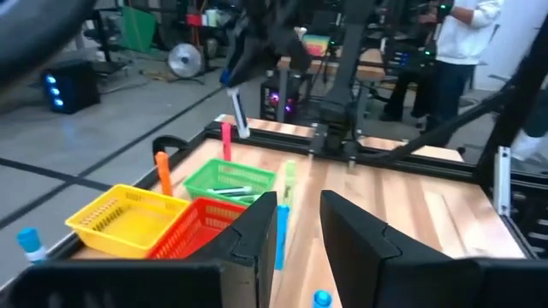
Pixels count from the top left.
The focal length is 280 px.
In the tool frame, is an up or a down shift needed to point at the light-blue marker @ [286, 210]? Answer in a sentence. It's down.
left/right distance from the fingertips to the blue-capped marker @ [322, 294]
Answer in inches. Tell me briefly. Around 1.4 inches right.
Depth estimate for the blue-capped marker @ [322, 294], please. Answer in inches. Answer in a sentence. It's about 10.5 inches away.
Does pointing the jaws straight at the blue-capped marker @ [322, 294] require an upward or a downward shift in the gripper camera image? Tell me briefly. Down in the wrist-cam view.
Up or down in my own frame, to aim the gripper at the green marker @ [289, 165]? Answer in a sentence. Move down.
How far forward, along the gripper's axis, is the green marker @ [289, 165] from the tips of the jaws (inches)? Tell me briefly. Roughly 13.9 inches.
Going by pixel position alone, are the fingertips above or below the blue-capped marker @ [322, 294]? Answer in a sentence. In the camera image, the fingertips are above the blue-capped marker @ [322, 294].
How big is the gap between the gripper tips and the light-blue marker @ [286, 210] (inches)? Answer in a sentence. I'd put it at 10.8 inches.
